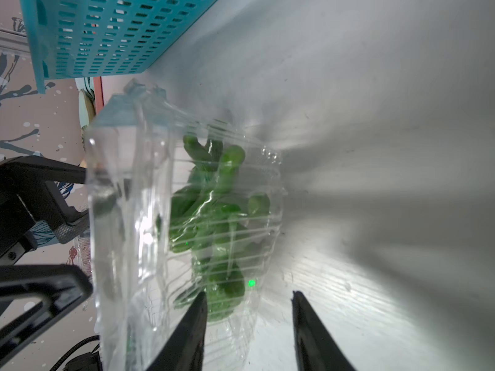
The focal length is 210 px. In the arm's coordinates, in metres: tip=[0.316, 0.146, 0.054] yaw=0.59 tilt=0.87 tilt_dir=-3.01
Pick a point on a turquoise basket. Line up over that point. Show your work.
Turquoise basket: at (89, 37)
Going straight down, the gripper lands at: (305, 267)
Gap right in the picture ≈ -0.146 m
Gap up in the picture ≈ 0.146 m
Picture right, in the arm's axes = (cos(yaw), sin(yaw)) = (cos(0.59), sin(0.59)) = (0.831, 0.556)
Picture up, in the arm's axes = (-sin(yaw), cos(yaw)) = (-0.556, 0.831)
Move = gap right × picture right + gap up × picture up = -0.146 × (0.831, 0.556) + 0.146 × (-0.556, 0.831) = (-0.203, 0.040) m
New position = tip + move = (0.316, 0.146) + (-0.203, 0.040) = (0.113, 0.186) m
Length of the move = √((-0.203)² + 0.040²) = 0.207 m
Already lined up (within 0.02 m)? 0.207 ≥ 0.02, so no
